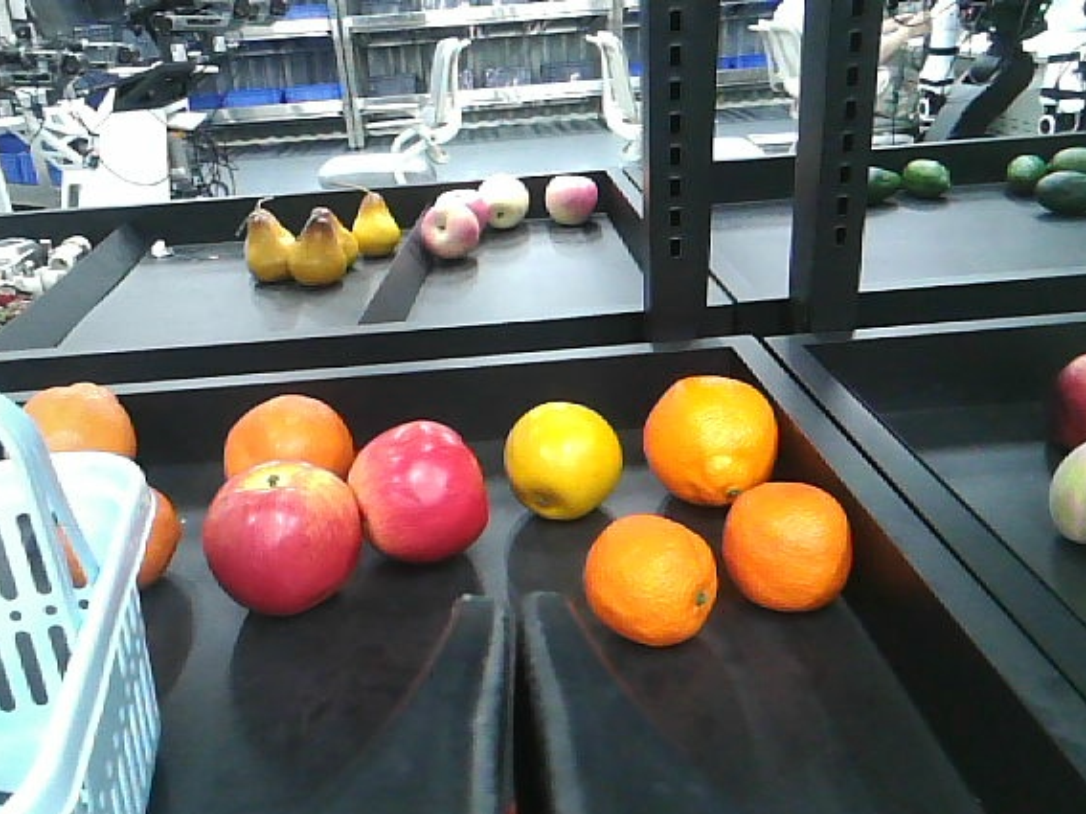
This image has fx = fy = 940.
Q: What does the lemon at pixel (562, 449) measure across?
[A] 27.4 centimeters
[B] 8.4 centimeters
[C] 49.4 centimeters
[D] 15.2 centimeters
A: [B] 8.4 centimeters
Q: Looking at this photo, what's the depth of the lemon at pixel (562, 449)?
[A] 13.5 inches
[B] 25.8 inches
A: [B] 25.8 inches
